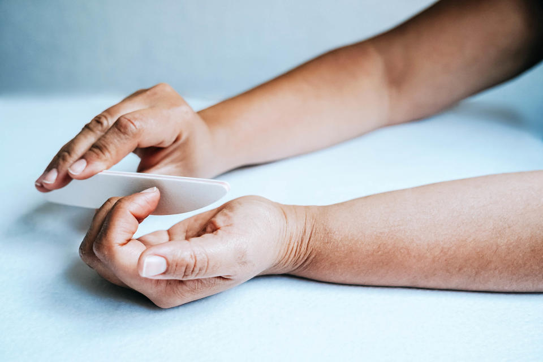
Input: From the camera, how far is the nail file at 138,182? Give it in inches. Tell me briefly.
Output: From the viewpoint of this photo, the nail file at 138,182 is 20.9 inches away.
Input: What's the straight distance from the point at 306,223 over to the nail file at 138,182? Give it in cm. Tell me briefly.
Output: The distance of the point at 306,223 from the nail file at 138,182 is about 13.0 centimetres.
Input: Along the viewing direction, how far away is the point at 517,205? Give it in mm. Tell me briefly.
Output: From where the picture was taken, the point at 517,205 is about 535 millimetres away.
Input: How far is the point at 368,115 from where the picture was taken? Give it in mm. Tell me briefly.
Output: The point at 368,115 has a depth from the camera of 753 millimetres.
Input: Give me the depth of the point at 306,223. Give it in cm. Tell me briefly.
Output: In camera coordinates, the point at 306,223 has a depth of 55.7 centimetres.
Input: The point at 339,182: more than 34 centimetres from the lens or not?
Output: Yes.
